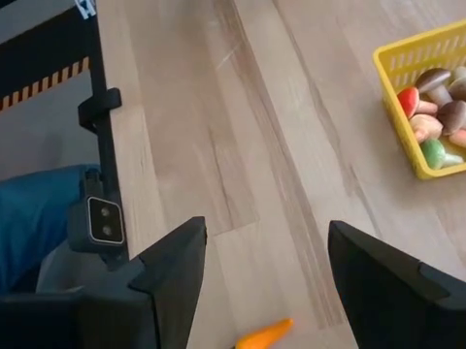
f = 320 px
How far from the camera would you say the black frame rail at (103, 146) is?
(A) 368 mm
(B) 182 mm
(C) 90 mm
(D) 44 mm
(A)
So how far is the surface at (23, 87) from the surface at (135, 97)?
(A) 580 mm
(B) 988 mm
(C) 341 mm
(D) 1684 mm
(D)
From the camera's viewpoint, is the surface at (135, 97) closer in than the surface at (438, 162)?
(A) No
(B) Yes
(A)
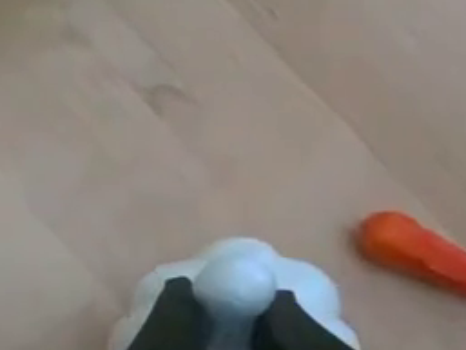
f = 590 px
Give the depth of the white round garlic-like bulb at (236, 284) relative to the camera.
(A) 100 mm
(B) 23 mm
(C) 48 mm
(A)
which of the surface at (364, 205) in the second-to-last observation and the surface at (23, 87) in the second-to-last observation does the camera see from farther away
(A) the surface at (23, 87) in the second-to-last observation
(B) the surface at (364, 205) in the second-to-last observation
(A)
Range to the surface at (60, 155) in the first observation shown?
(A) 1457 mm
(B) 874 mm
(A)
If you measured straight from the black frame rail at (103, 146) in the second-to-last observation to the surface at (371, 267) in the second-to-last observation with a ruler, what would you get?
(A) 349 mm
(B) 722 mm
(A)
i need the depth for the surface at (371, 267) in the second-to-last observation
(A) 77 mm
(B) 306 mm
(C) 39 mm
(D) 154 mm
(A)
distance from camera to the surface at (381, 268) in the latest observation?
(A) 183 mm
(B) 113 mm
(A)
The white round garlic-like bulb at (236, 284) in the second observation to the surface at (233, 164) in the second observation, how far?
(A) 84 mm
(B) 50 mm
(A)
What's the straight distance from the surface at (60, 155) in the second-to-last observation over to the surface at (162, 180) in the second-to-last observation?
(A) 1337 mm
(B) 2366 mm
(A)
